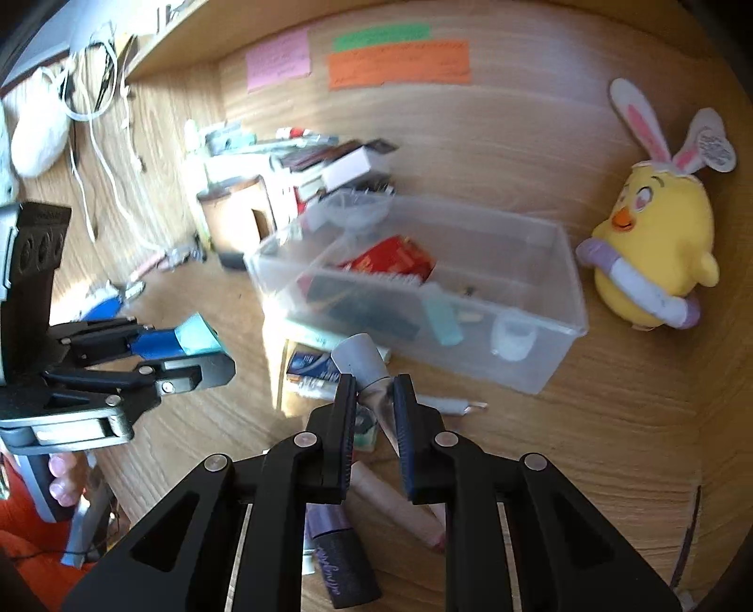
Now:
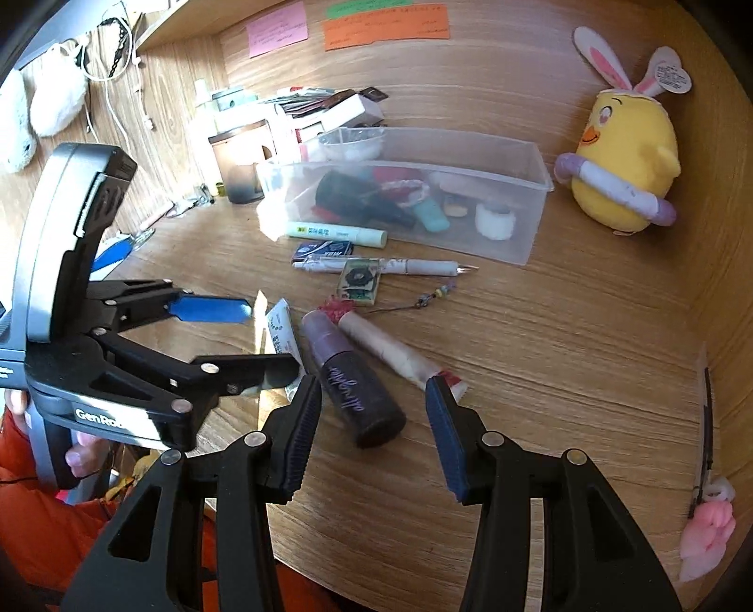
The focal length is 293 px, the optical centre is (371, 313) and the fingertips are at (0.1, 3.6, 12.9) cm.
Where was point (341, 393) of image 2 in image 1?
[324, 573]
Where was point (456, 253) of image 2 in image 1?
[467, 378]
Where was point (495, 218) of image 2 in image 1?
[513, 339]
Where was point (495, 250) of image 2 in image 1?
[509, 372]
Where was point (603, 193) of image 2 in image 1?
[631, 299]
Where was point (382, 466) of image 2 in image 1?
out of view
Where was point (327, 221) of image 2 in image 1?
[325, 324]
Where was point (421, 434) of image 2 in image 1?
[410, 589]
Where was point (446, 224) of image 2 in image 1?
[459, 337]
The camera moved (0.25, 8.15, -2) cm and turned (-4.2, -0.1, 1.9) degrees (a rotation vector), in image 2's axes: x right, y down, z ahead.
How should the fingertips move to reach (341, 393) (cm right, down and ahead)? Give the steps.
Match in image 1: (324, 573)
Lens distortion: too large to triangulate
Depth ≈ 12.9 cm
Right of the camera = (x - centre x) * depth / focal length = (341 - 371) * 12.9 / 293 = -1.3 cm
Down from the camera = (y - centre y) * depth / focal length = (393 - 313) * 12.9 / 293 = 3.5 cm
Offset = (right, down, depth) - fingertips = (-1.3, 3.5, 12.9) - (0.1, 3.6, 12.9) = (-1.4, -0.1, 0.0) cm
Is that point where the fingertips would close? yes
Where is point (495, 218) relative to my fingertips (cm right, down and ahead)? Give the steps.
Match in image 1: (513, 339)
Lens distortion: too large to triangulate
Depth ≈ 19.5 cm
Right of the camera ≈ 9.2 cm
Down from the camera ≈ -7.0 cm
Offset = (right, down, depth) - fingertips = (9.2, -7.0, 19.5) - (0.1, 3.6, 12.9) = (9.1, -10.6, 6.6) cm
Is that point where the fingertips would close? no
